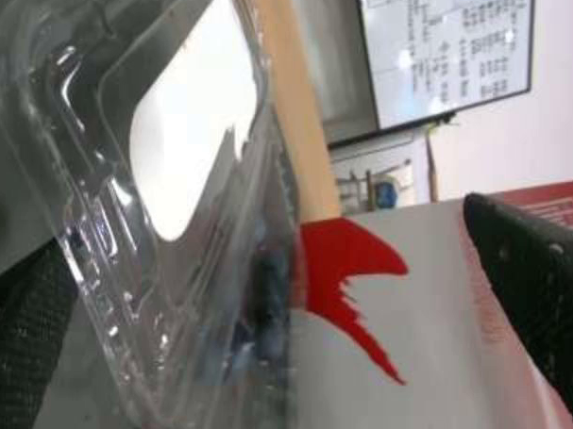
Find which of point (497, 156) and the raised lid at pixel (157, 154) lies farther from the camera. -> Point (497, 156).
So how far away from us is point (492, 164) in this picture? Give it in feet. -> 10.7 feet.
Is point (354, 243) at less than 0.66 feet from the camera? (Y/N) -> N.
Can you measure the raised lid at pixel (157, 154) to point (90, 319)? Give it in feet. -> 0.2 feet.
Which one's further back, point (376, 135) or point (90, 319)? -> Point (376, 135).
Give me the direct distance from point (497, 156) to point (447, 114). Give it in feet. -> 1.5 feet.
